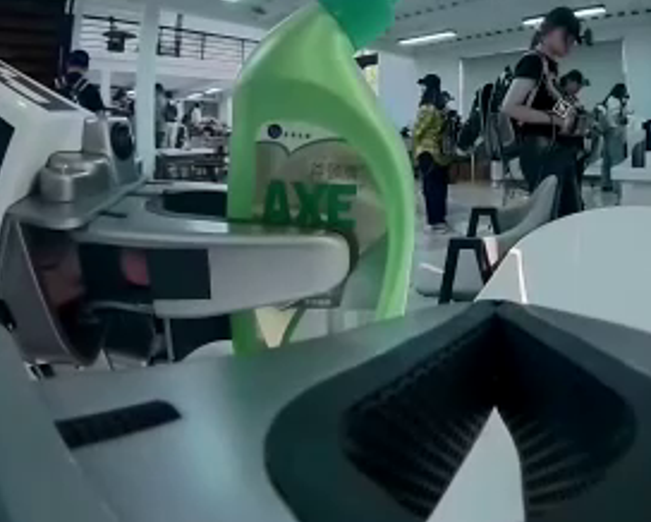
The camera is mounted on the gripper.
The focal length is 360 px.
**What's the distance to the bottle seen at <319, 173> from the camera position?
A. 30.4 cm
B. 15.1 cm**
B

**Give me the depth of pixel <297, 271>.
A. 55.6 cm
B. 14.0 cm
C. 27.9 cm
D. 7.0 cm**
B

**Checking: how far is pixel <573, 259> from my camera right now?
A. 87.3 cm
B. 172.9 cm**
A

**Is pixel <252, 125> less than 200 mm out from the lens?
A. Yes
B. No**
A

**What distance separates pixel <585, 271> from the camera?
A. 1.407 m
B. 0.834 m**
B

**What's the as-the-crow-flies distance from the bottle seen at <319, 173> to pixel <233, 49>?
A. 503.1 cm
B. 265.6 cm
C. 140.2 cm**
A

